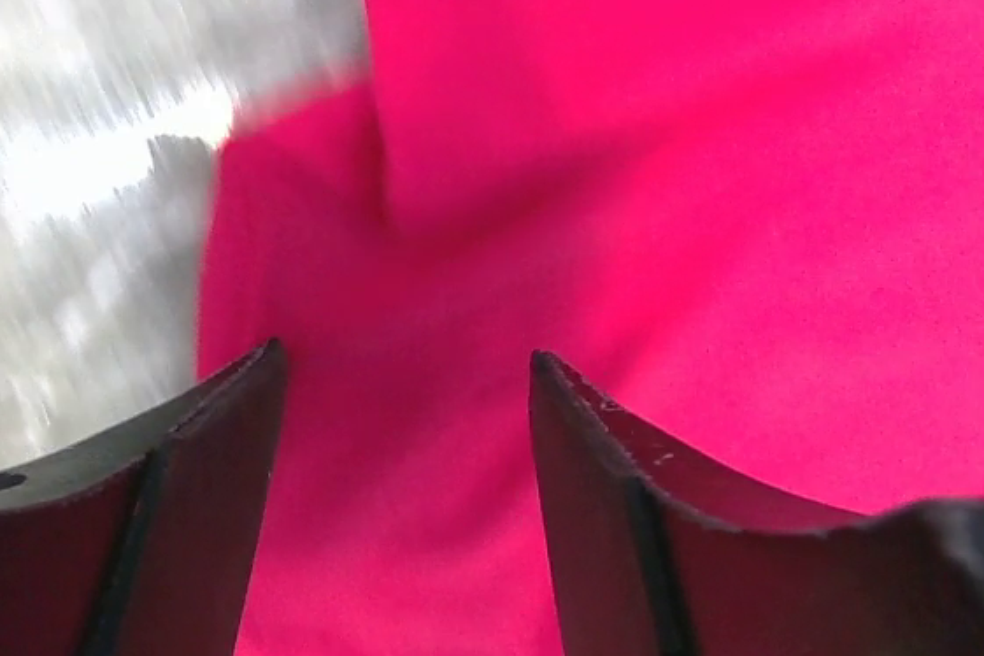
the red fabric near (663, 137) offset from gripper (L/R) = right: 6 centimetres
estimated depth of the red fabric = 15 centimetres
